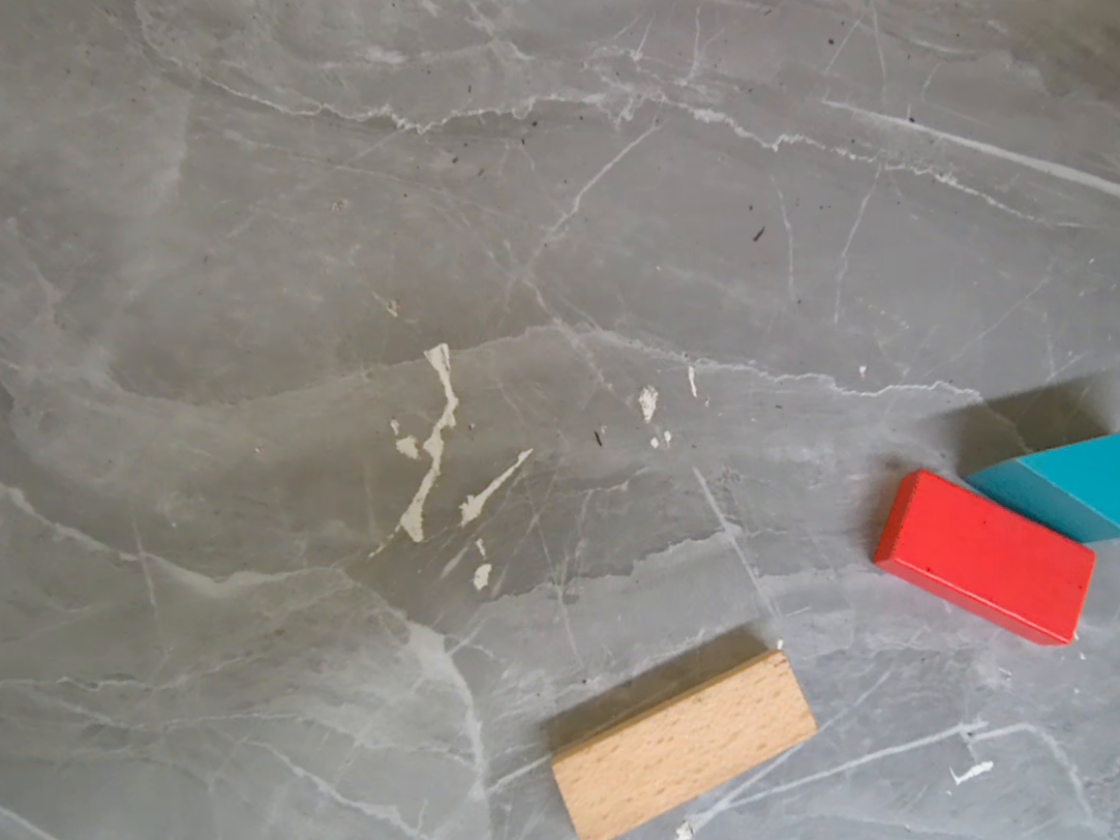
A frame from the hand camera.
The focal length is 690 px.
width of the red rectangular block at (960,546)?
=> 3.2 centimetres
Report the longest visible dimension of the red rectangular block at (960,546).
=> 6.2 centimetres
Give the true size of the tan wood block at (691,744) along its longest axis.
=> 7.3 centimetres
